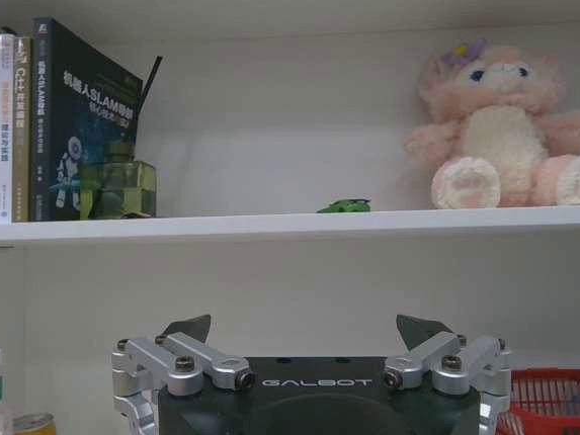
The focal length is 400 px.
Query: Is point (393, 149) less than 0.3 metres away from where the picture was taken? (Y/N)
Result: N
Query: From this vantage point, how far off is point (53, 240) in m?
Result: 0.423
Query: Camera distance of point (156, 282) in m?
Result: 0.643
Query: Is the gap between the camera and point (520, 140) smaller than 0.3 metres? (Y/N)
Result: N
